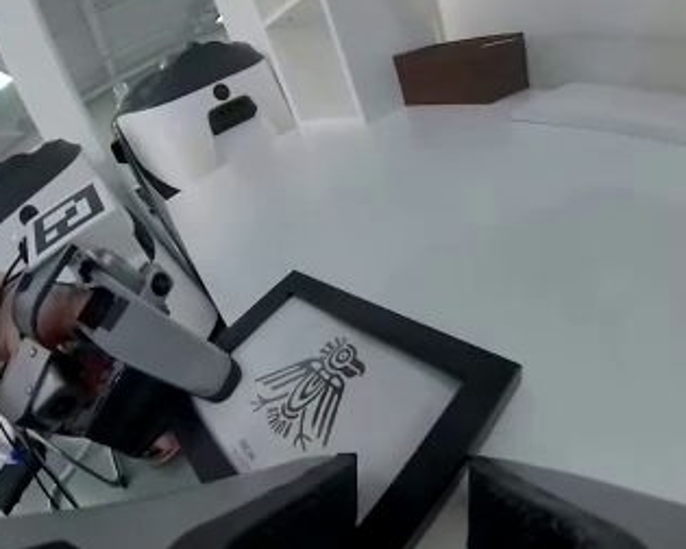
How far is the brown box near x=462, y=68 from where the picture was taken?
a. 88.2 centimeters
b. 171.9 centimeters
c. 23.2 centimeters
d. 45.2 centimeters
Answer:
d
Work out how far the brown box near x=462, y=68 is from point x=558, y=343.
a. 49.0 centimeters
b. 84.1 centimeters
Answer:
a
How far are point x=432, y=295 and point x=417, y=438 from each other?
a. 5.2 centimeters
b. 2.9 centimeters
c. 1.7 centimeters
d. 9.2 centimeters
Answer:
d
Distance of point x=417, y=438 from the lens?
a. 11.7 centimeters
b. 7.5 centimeters
Answer:
a
Looking at this photo, what's the depth of point x=147, y=103?
a. 160.9 centimeters
b. 91.9 centimeters
c. 281.6 centimeters
d. 52.5 centimeters
Answer:
b
What depth does the camera see point x=558, y=343 at?
a. 7.0 centimeters
b. 3.8 centimeters
c. 13.0 centimeters
Answer:
c
